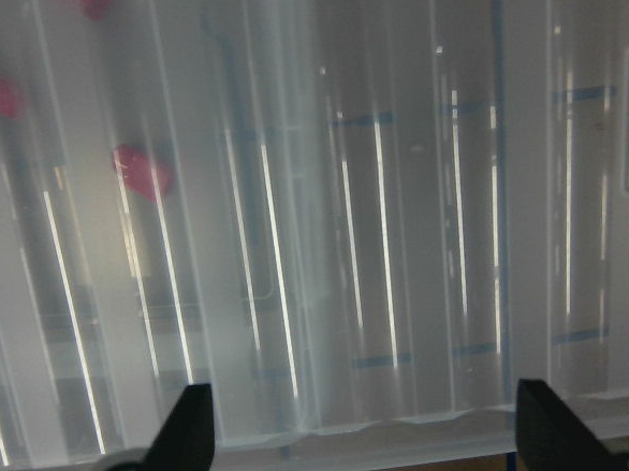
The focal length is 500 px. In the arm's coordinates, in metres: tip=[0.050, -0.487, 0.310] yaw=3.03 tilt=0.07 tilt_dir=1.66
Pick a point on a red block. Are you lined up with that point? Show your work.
Red block: at (4, 100)
Spot straight below the gripper: (342, 272)
Offset right in the picture ≈ -0.193 m
Offset up in the picture ≈ 0.106 m
Picture right, in the arm's axes = (cos(yaw), sin(yaw)) = (cos(3.03), sin(3.03)) = (-0.994, 0.111)
Picture up, in the arm's axes = (-sin(yaw), cos(yaw)) = (-0.111, -0.994)
Move = offset right × picture right + offset up × picture up = -0.193 × (-0.994, 0.111) + 0.106 × (-0.111, -0.994) = (0.180, -0.127) m
Target = tip + move = (0.050, -0.487) + (0.180, -0.127) = (0.230, -0.614) m
Length of the move = √(0.180² + (-0.127)²) = 0.220 m
Lined up (within 0.02 m)? 0.220 ≥ 0.02, so no
